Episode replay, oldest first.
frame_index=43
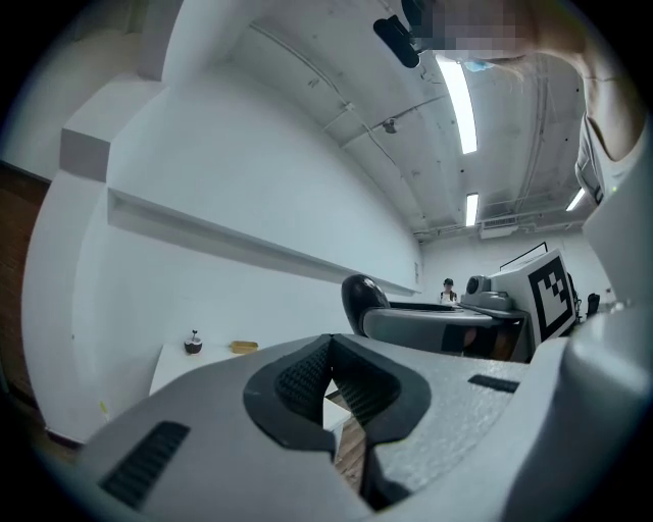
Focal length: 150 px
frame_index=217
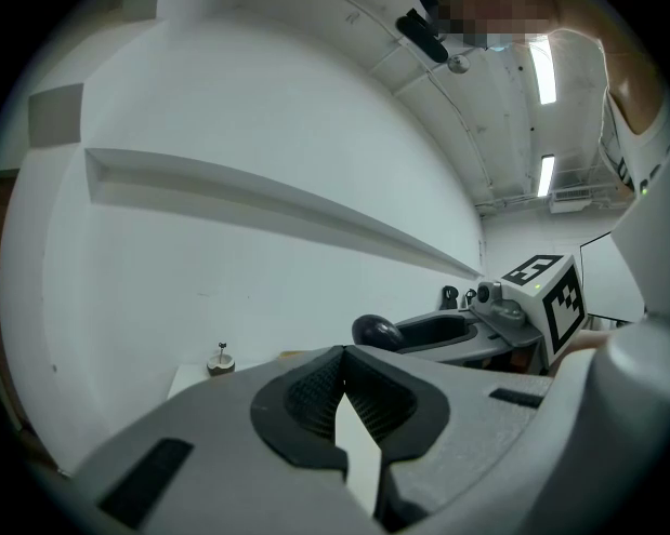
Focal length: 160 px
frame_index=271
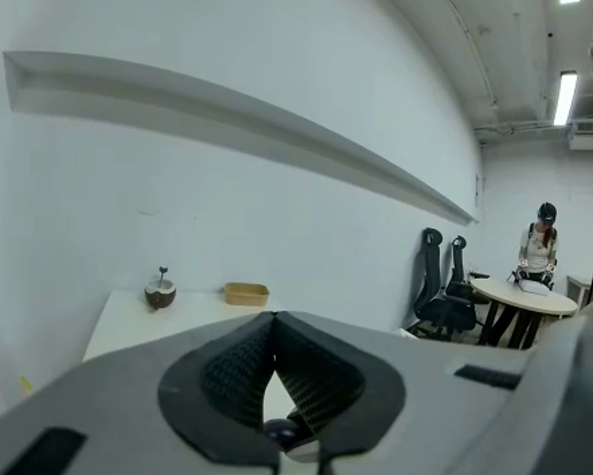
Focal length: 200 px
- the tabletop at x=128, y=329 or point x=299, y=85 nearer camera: the tabletop at x=128, y=329
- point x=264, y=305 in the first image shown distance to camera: 1.08 m
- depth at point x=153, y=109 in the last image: 0.53 m
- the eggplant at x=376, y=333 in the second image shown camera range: 0.13 m
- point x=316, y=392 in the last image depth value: 0.08 m
